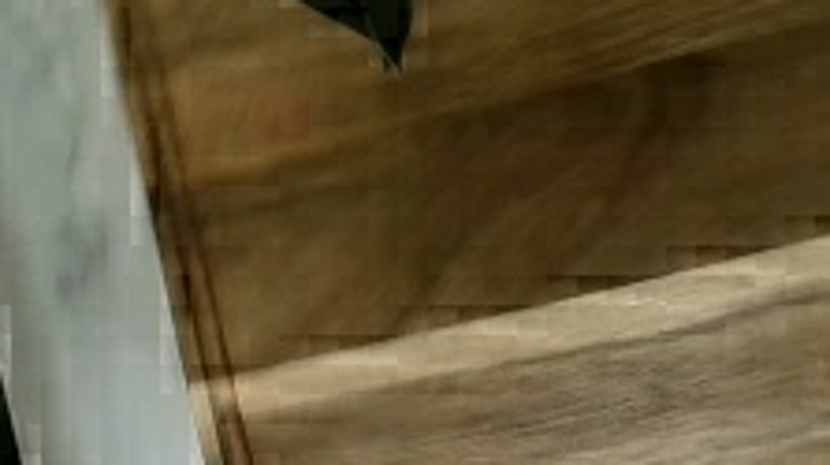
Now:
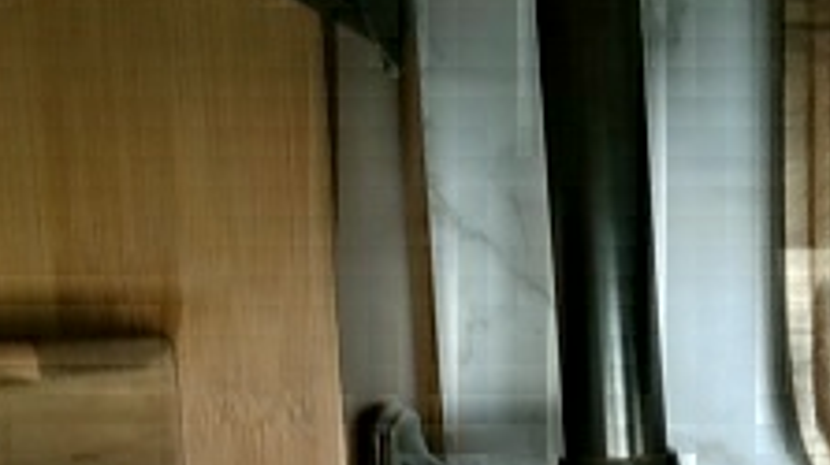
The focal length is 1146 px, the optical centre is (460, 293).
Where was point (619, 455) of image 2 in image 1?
out of view
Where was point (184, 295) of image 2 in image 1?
out of view
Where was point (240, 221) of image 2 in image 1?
out of view
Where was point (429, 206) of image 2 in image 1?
out of view
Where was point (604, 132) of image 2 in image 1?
out of view
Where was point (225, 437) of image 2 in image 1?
out of view
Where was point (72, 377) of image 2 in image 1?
out of view
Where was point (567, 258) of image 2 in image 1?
out of view
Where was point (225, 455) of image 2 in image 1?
out of view
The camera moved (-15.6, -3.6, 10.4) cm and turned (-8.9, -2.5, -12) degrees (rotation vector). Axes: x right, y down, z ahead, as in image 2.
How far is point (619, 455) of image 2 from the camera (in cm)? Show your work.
In image 1: out of view, so can't triangulate
Depth by eye ≈ 23.1 cm
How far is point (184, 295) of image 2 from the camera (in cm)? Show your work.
In image 1: out of view, so can't triangulate
Depth by eye ≈ 19.4 cm
